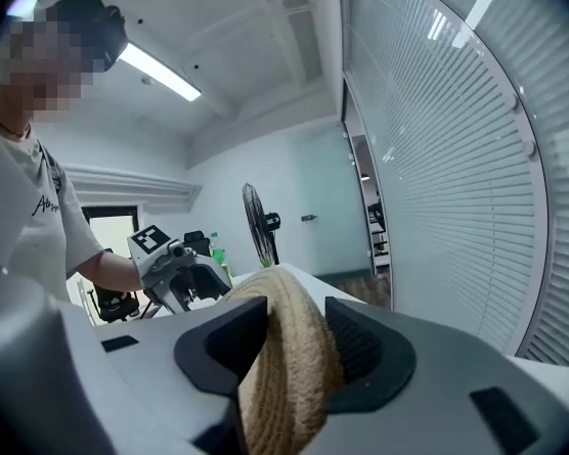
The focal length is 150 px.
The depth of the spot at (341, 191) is 80.6 inches.
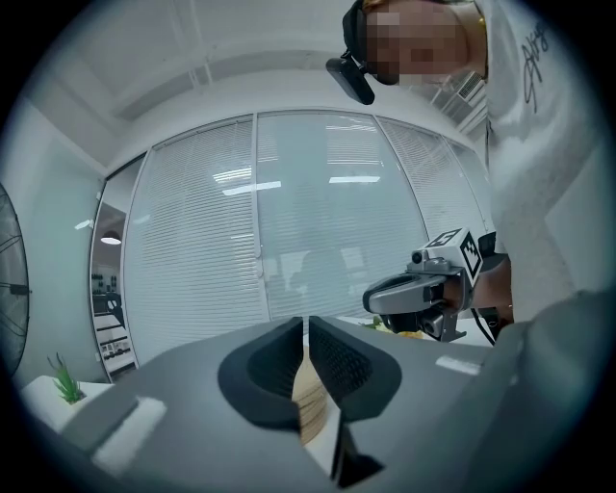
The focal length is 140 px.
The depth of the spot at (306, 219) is 30.9 inches.
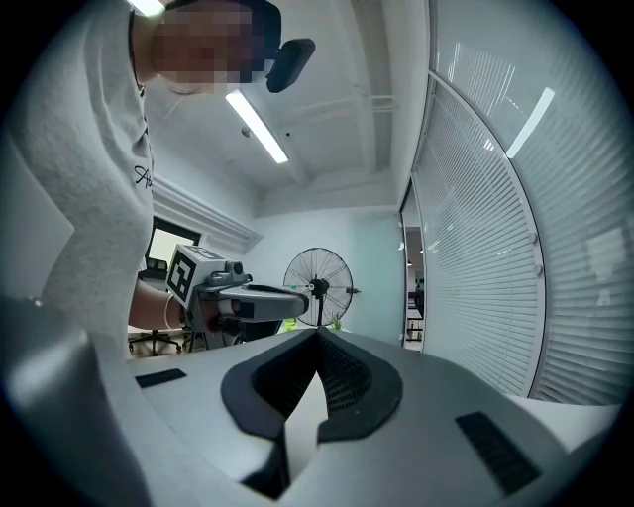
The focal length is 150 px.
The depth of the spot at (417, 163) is 50.4 inches.
